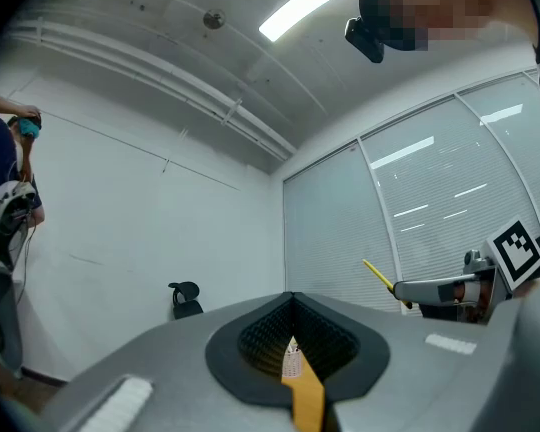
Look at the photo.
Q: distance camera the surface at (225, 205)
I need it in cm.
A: 161 centimeters
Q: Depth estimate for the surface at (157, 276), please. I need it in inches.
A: 39 inches
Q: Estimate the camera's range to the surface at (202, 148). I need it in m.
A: 1.61 meters
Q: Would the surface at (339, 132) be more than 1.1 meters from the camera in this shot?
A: Yep
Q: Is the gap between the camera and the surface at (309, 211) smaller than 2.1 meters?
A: Yep
